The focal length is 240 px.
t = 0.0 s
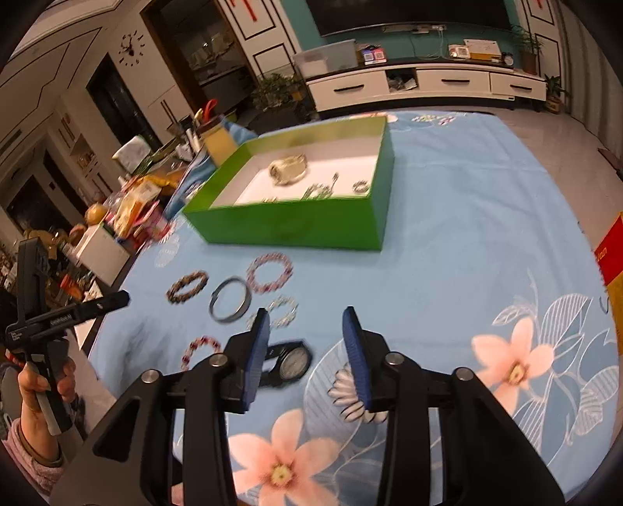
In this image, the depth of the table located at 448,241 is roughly 22 centimetres.
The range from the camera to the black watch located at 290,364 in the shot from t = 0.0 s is 18 centimetres.
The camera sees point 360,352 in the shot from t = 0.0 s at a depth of 8 centimetres.
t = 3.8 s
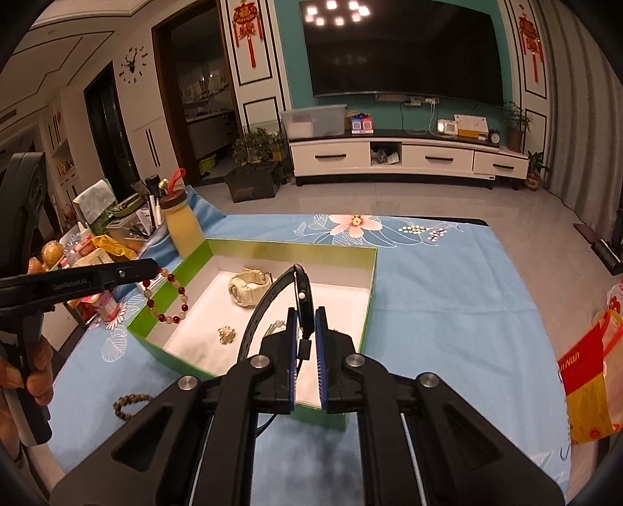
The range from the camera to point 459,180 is 161 centimetres.
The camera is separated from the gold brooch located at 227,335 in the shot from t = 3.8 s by 29 centimetres.
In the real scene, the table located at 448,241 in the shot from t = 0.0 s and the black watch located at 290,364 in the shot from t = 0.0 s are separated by 20 centimetres, point to point.
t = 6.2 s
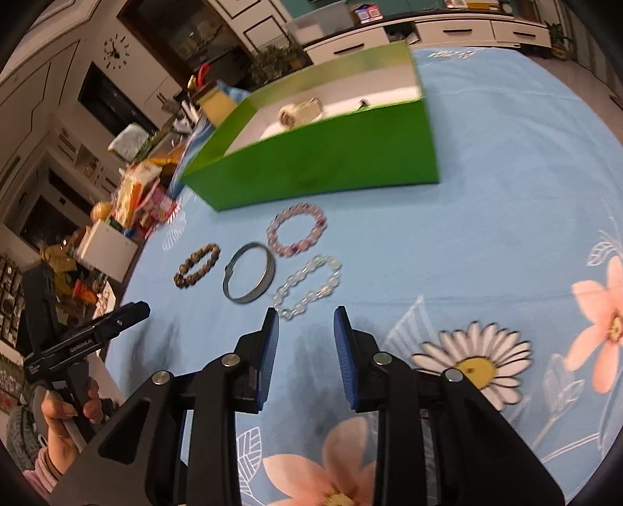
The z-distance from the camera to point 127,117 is 240 centimetres.
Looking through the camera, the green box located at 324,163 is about 19 centimetres away.
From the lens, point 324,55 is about 131 centimetres away.
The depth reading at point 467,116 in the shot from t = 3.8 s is 144 centimetres.
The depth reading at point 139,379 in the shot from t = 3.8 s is 24 centimetres.
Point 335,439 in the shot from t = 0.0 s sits 15 centimetres from the camera.
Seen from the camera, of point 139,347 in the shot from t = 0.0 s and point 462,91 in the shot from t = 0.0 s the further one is point 462,91 in the shot from t = 0.0 s.
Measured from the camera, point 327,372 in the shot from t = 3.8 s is 7 centimetres away.
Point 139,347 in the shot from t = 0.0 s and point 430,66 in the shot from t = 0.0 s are 206 centimetres apart.
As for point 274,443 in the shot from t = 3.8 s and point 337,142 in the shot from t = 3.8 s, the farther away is point 337,142 in the shot from t = 3.8 s.
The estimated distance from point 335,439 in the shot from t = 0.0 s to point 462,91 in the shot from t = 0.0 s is 207 centimetres.
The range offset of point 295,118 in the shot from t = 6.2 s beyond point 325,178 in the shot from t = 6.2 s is 9 centimetres.
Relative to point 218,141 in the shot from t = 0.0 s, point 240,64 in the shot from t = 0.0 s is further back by 243 centimetres.
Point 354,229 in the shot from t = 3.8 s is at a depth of 48 centimetres.
